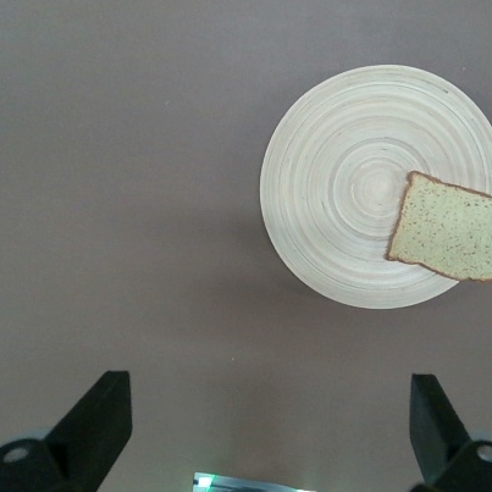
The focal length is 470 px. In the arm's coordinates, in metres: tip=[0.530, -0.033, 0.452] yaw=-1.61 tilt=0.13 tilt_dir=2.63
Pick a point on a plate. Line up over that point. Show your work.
Plate: at (336, 186)
Where the gripper would land: (315, 181)
Gap right in the picture ≈ 0.025 m
Gap up in the picture ≈ -0.007 m
Picture right, in the arm's axes = (cos(yaw), sin(yaw)) = (cos(-1.61), sin(-1.61)) = (-0.039, -0.999)
Picture up, in the arm's axes = (-sin(yaw), cos(yaw)) = (0.999, -0.039)
Move = gap right × picture right + gap up × picture up = 0.025 × (-0.039, -0.999) + (-0.007) × (0.999, -0.039) = (-0.008, -0.025) m
Target = tip + move = (0.530, -0.033) + (-0.008, -0.025) = (0.522, -0.058) m
Length of the move = √((-0.008)² + (-0.025)²) = 0.026 m
Already lined up (within 0.02 m)? 0.026 ≥ 0.02, so no
